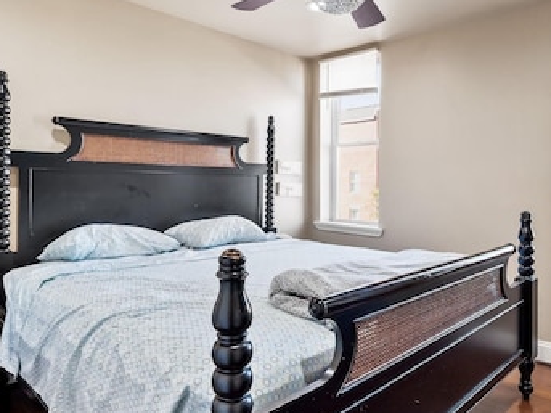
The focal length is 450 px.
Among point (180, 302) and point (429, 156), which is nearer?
point (180, 302)

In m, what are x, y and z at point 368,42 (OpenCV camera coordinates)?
(0.88, -1.50, 4.16)

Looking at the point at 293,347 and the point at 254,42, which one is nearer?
the point at 293,347

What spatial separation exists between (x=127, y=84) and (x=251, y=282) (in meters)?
1.98

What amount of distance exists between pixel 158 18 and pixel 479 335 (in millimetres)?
3189

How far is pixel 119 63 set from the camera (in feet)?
11.3

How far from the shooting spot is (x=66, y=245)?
2.84 metres

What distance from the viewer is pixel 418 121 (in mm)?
3853

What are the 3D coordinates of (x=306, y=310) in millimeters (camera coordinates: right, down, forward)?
(119, 389, 1660)

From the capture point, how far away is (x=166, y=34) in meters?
3.68

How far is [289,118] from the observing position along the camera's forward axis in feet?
15.1

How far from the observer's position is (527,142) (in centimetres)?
318

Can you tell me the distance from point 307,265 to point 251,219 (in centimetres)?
148

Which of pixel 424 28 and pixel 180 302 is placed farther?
pixel 424 28

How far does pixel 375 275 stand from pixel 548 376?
1847mm

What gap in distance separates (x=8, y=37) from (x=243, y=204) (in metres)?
2.01

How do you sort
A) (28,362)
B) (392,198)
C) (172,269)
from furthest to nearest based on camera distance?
(392,198), (172,269), (28,362)

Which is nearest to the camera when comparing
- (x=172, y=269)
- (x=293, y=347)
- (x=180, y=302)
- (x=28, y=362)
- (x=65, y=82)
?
(x=293, y=347)

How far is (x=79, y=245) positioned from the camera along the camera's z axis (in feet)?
9.36

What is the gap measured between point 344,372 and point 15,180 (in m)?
2.54

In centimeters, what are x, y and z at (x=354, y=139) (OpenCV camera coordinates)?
(80, -67, 447)

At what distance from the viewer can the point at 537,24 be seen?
3132 millimetres

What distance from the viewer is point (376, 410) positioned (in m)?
1.44
